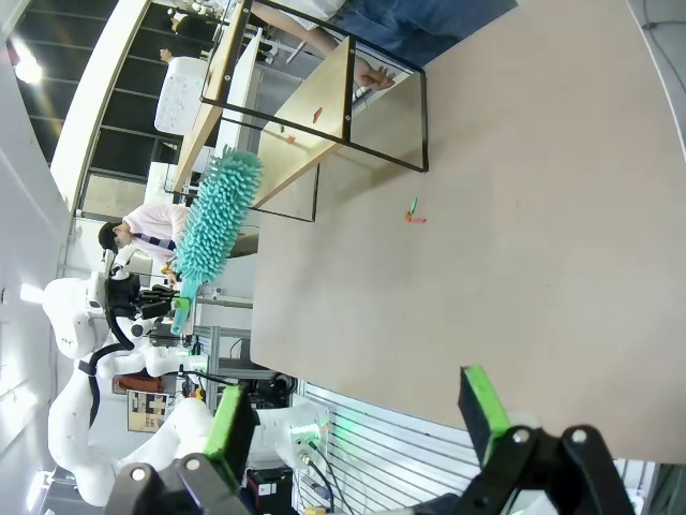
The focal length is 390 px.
The scene depth at pixel <421, 78> is six hundred twenty-nine millimetres.
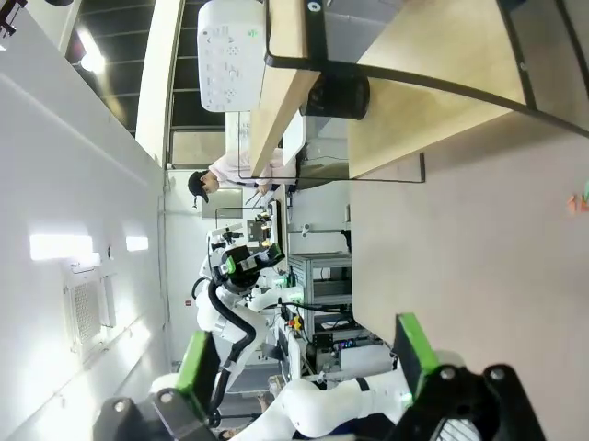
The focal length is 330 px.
The scene depth at pixel <51, 305> is two thousand thirty millimetres.
